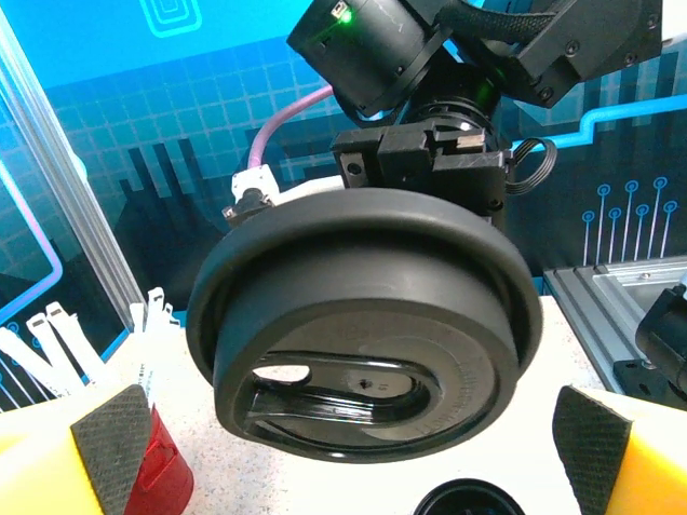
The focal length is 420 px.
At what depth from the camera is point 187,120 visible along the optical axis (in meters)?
0.62

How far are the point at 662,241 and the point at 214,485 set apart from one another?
69.5 centimetres

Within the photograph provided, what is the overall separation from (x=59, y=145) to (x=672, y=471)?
0.79 meters

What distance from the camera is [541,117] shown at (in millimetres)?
562

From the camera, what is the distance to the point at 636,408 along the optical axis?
0.256ft

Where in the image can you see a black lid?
(366, 288)

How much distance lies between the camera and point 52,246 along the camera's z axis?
651mm

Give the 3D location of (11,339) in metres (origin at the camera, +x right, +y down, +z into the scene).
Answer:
(-0.308, 0.076, 0.387)

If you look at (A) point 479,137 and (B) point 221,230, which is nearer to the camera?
(A) point 479,137

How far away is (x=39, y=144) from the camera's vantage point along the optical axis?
2.076 ft

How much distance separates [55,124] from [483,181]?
2.344ft

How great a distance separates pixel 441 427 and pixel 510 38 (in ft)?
0.57

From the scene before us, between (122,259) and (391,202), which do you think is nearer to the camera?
(391,202)

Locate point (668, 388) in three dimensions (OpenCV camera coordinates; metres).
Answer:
(0.303, 0.122, 0.388)

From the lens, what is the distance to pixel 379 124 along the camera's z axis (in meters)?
0.23

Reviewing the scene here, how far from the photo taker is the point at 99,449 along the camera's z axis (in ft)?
0.25

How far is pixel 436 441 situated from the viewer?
0.421 ft

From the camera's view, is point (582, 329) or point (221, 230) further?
point (221, 230)
